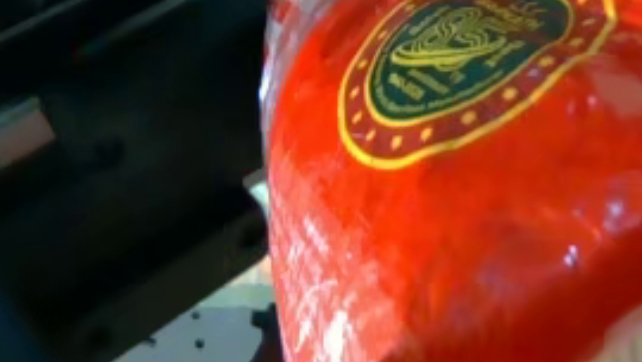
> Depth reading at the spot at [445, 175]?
It's 3 inches away.
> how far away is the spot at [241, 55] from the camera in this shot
6 inches from the camera.
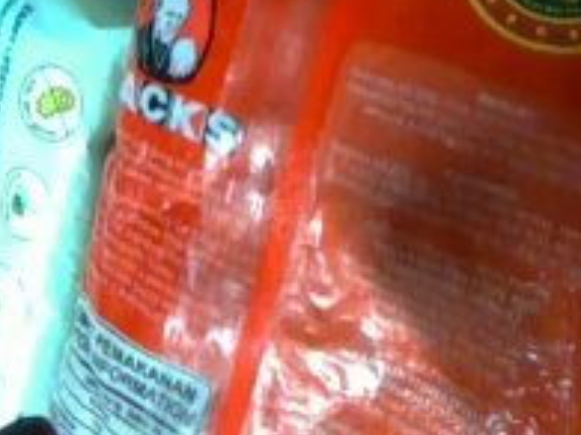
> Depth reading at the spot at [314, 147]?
It's 5 inches away.
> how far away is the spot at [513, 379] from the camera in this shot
5 inches from the camera.
